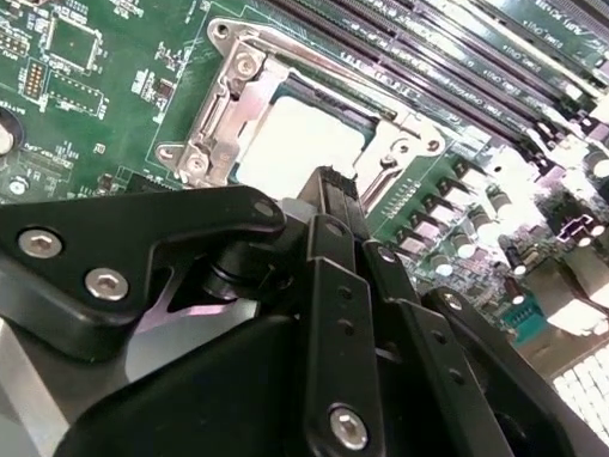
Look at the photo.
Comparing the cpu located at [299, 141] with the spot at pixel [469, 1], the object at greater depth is the cpu located at [299, 141].
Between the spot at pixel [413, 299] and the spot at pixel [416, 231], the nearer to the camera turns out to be the spot at pixel [413, 299].
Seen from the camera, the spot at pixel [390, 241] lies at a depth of 8.9 in.
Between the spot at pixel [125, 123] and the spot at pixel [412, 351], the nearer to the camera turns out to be the spot at pixel [412, 351].
